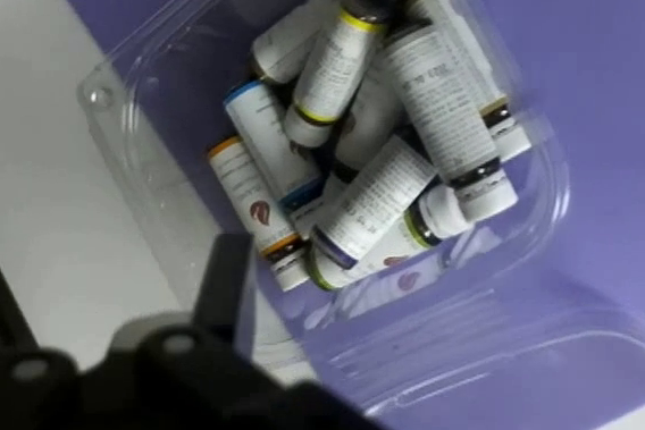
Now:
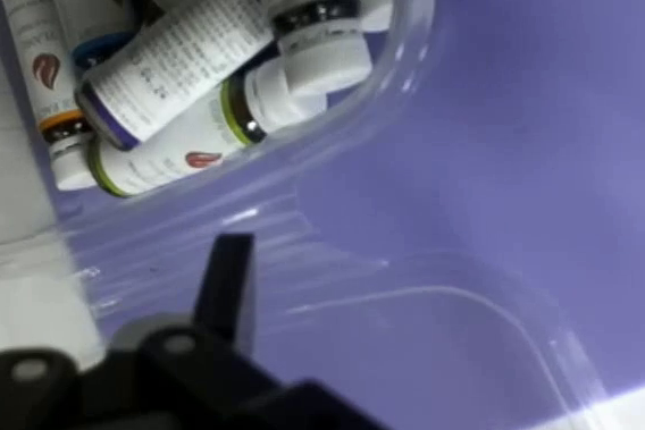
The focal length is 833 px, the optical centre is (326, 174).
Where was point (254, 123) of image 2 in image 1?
[430, 231]
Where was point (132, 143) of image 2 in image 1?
[353, 263]
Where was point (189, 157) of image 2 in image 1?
[385, 261]
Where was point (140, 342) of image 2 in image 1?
on the gripper
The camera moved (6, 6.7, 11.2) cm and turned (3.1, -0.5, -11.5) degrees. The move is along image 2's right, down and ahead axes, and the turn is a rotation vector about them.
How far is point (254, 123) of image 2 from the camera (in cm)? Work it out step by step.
Match in image 1: (430, 231)
Lens distortion: small
With the camera's turn undone = (430, 231) rotated by (-3.1, 0.5, 11.5) degrees = (420, 297)
Shift in y = 297 - 123 = 174 px
Pixels from centre = 297 - 174 = 123 px
Depth = (focal length * move down - pixels from centre * move ahead) / shift = (833 * 6.7 - 123 * 11.2) / 174 = (5581.1 - 1377.6) / 174 = 4203.5 / 174 = 24.2 cm
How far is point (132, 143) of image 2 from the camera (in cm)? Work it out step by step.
Match in image 1: (353, 263)
Lens distortion: small
With the camera's turn undone = (353, 263) rotated by (-3.1, 0.5, 11.5) degrees = (337, 313)
Shift in x = 337 - 132 = 205 px
Pixels from centre = 337 - 326 = 11 px
Depth = (focal length * move right - pixels from centre * move ahead) / shift = (833 * 6 - 11 * 11.2) / 205 = (4998 - 123.2) / 205 = 4874.8 / 205 = 23.8 cm
